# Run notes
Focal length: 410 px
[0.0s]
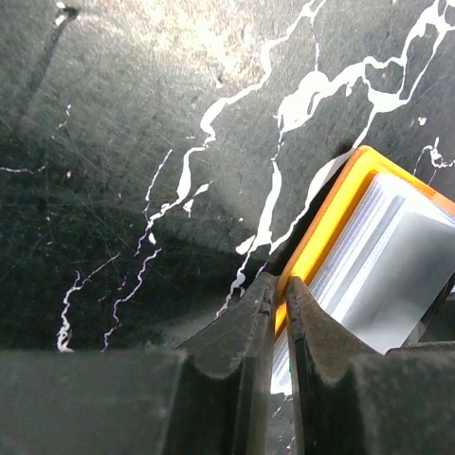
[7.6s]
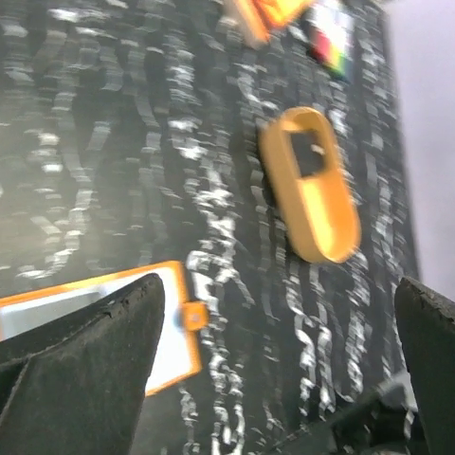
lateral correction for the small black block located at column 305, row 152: Right
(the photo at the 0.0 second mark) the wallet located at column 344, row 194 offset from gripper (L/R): 24 millimeters to the right
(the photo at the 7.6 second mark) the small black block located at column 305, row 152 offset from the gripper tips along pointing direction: 324 millimeters
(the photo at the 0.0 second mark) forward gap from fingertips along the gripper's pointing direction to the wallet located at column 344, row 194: 22 millimeters
